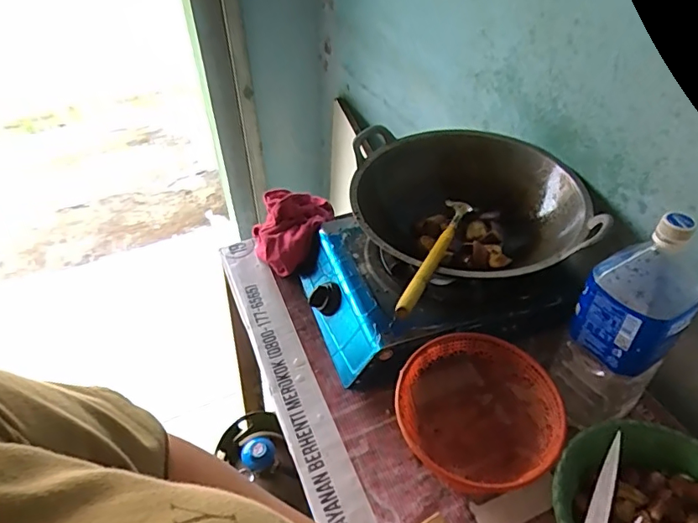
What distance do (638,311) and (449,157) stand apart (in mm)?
379

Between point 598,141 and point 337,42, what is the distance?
2.622ft

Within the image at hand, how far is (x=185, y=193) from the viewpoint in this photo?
2.237 metres

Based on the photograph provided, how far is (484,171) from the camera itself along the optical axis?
77.7 cm

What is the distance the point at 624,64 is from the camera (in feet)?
1.956

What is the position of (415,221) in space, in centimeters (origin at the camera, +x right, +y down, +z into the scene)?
(10.4, -6.2, 78.0)

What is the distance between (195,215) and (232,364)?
2.464 ft

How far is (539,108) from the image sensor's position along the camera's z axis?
0.760 m

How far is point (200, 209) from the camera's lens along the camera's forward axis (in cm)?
217.8

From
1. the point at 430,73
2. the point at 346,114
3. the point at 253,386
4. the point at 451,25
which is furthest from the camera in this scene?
the point at 346,114

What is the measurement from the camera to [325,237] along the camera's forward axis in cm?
81.5

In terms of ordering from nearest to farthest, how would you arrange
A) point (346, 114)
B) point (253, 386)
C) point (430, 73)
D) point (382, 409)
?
point (382, 409) < point (430, 73) < point (253, 386) < point (346, 114)

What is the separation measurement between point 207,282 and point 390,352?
1.645m

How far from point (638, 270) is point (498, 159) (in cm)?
31.8

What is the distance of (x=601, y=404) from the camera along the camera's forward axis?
64.0 cm

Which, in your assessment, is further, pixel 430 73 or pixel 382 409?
pixel 430 73

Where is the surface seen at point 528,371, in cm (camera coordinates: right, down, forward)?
(21.8, 13.4, 60.8)

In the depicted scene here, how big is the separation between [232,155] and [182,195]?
0.855 m

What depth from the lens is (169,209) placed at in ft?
7.208

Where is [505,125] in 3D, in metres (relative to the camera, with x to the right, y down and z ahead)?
(0.261, -0.228, 0.837)

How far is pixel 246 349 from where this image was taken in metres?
1.173

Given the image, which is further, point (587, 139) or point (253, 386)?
point (253, 386)

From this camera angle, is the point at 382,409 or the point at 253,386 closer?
the point at 382,409
